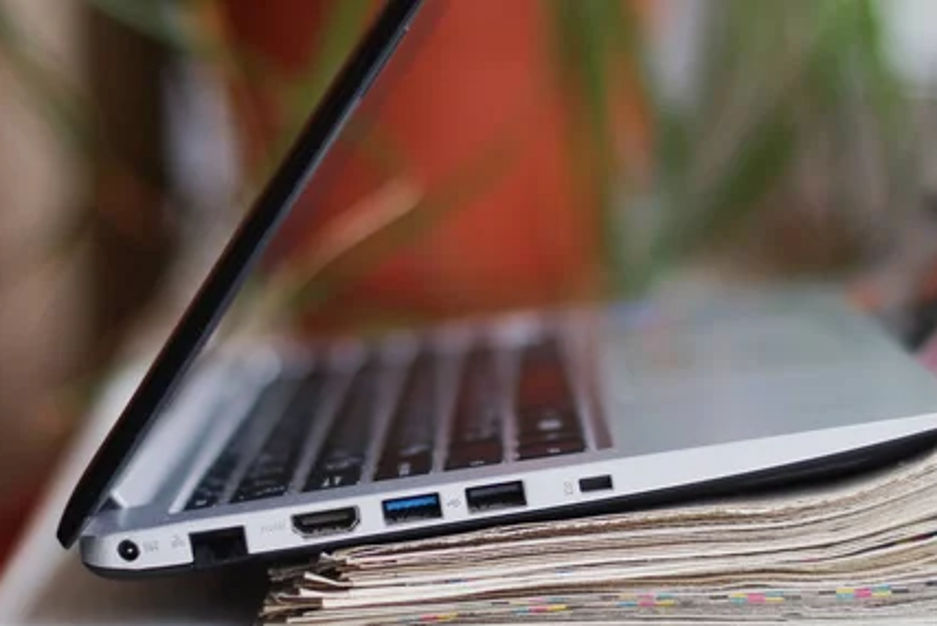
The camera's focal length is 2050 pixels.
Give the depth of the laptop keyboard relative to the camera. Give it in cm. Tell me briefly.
Depth: 51.7 centimetres.
